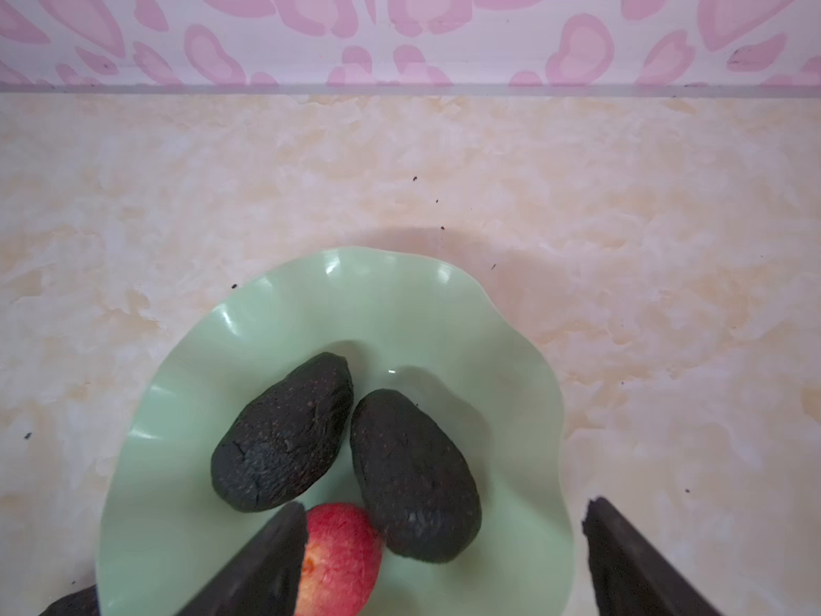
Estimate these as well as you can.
Q1. If someone looks at this photo as it is, which side, left or right, should they search for the avocado at (278,447)?
A1. left

Q2. If a pan meant to centre the avocado at (278,447) went the right way but far too far, which edge of the view would the avocado at (278,447) drift toward, left or right?
A2. right

